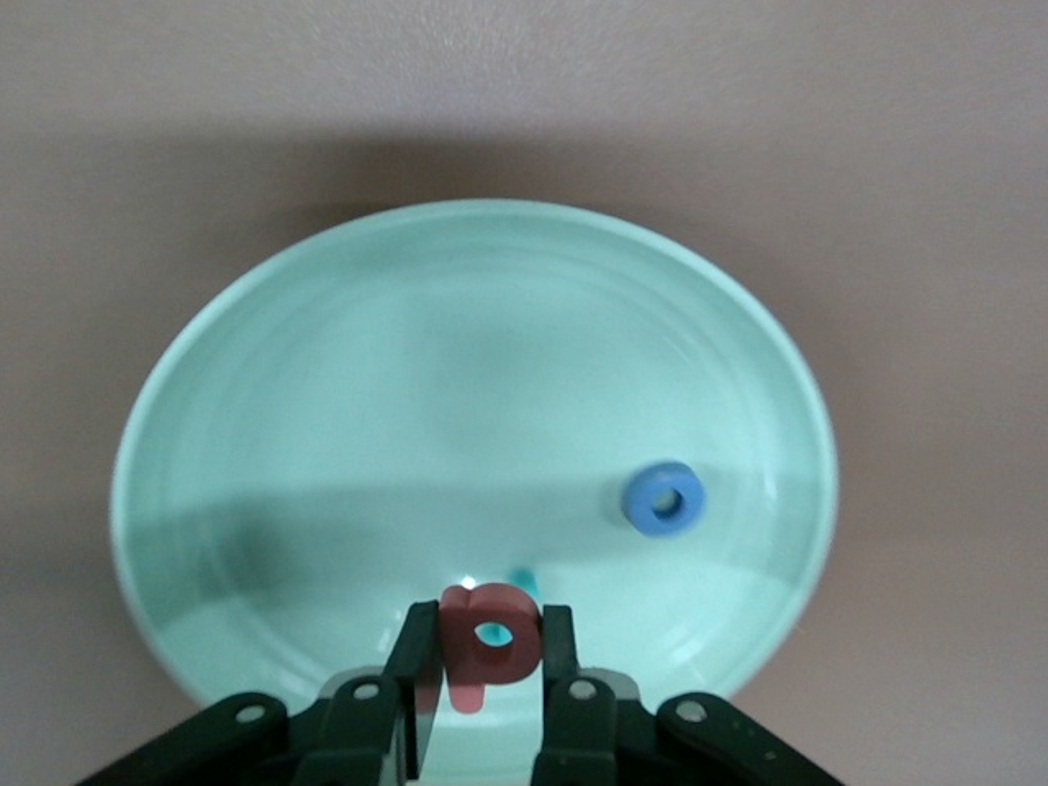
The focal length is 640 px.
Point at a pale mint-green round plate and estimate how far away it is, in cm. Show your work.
Position in the image: (410, 346)
Opposite edges: (118, 457), (833, 451)
Size in the image = sqrt((833 - 118)^2 + (457 - 451)^2) = 715 px
Real size: about 18.3 cm
Depth = focal length * real size / size in the image = 640 * 18.3 / 715 = 16.4 cm
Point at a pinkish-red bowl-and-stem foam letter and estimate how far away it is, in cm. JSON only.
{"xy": [490, 636], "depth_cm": 15.2}
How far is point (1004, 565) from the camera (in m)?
0.239
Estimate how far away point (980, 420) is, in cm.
20.9
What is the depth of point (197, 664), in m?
0.179
